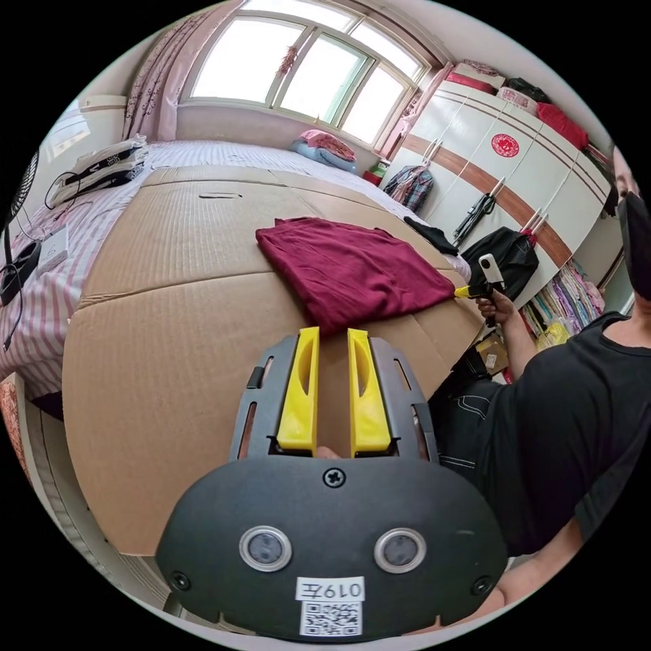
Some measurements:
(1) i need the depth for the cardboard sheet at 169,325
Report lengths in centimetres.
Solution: Its depth is about 22.2cm.
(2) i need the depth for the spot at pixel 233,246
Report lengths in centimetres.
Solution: Its depth is about 37.1cm.
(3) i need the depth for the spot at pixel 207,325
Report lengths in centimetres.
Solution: Its depth is about 25.0cm.
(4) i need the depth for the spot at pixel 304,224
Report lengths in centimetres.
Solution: Its depth is about 50.4cm.
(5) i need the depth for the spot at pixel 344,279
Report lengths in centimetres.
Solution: Its depth is about 40.0cm.
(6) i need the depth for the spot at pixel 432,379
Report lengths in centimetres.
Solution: Its depth is about 36.4cm.
